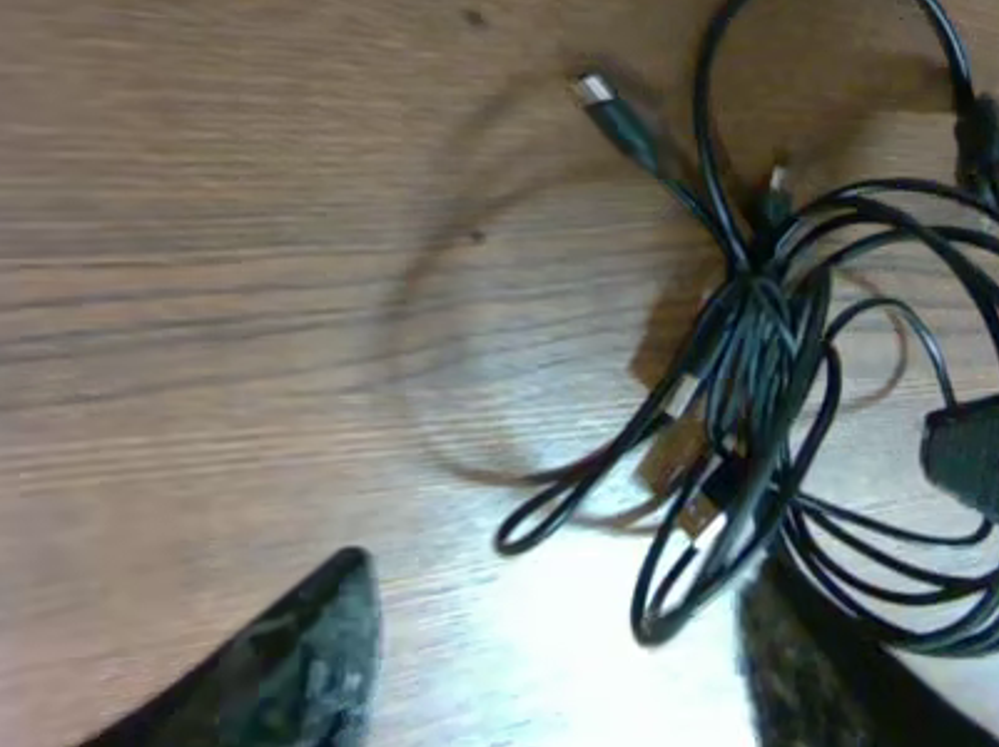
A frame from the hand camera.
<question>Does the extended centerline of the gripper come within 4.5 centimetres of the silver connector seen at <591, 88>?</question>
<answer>yes</answer>
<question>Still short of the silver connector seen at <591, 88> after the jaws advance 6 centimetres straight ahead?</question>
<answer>yes</answer>
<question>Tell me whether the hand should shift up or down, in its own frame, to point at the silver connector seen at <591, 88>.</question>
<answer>up</answer>
